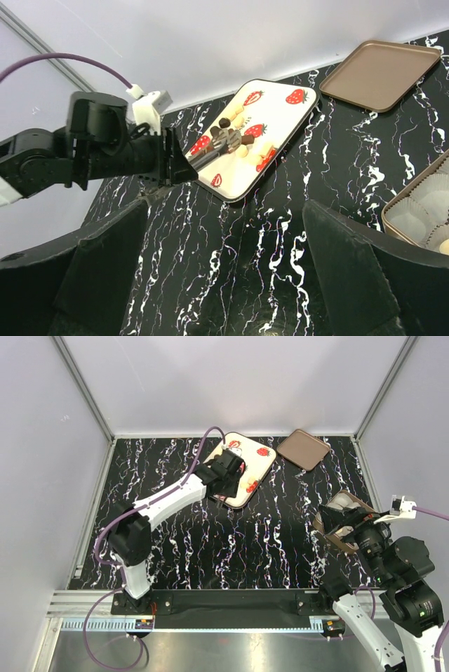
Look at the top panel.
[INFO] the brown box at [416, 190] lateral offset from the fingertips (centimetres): 29 to the right
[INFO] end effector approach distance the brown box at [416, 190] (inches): 7
